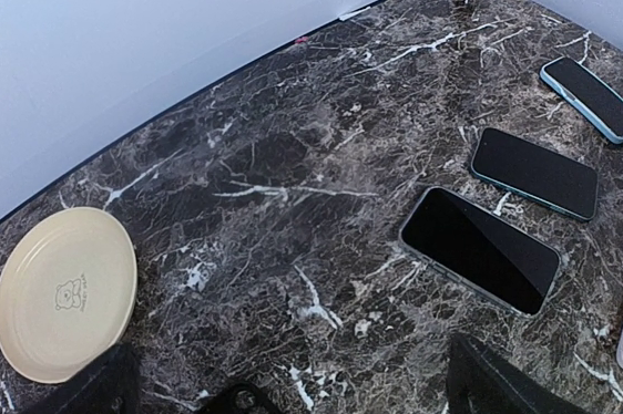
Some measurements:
What 3D move, in the hand's own frame, puts the fingertips on the black phone case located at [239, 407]? Roughly is fine.
Answer: Left 4 centimeters, down 20 centimeters, forward 10 centimeters
Does the end effector need a leftward or rightward shift to align with the beige plate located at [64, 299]?
Answer: Left
